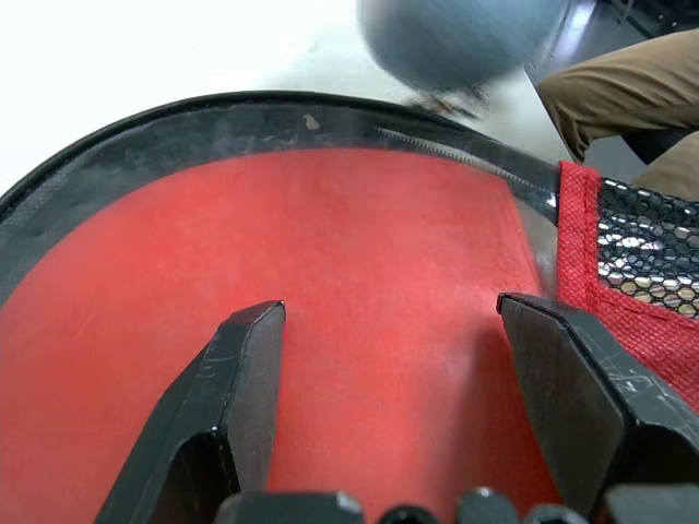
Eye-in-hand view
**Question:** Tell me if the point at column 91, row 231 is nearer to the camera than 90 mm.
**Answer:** No.

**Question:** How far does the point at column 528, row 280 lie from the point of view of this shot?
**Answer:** About 124 mm.

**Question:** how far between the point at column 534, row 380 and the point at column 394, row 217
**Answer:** About 68 mm.

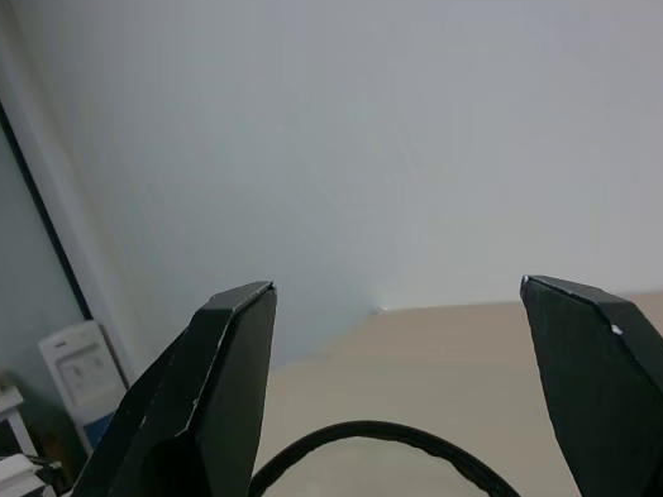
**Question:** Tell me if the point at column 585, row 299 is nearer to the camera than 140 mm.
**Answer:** Yes.

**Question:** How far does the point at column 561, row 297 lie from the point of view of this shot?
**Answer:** About 85 mm.

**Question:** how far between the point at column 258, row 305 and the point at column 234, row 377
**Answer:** About 16 mm.

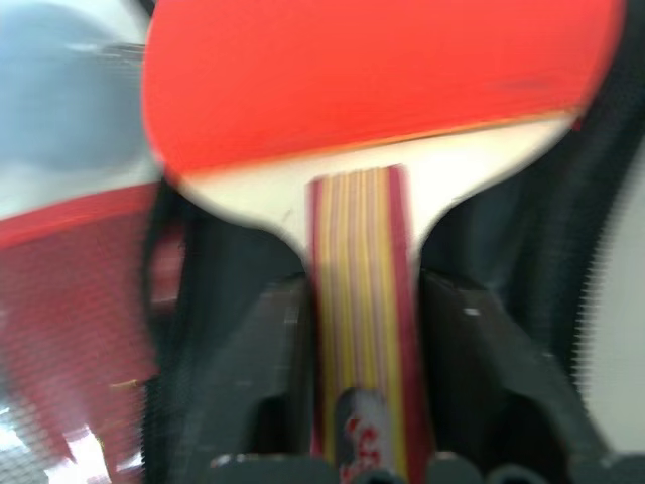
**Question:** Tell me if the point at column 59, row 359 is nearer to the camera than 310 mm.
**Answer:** Yes.

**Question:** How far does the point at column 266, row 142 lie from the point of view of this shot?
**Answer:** About 113 mm.

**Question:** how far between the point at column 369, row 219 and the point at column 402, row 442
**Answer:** About 46 mm.

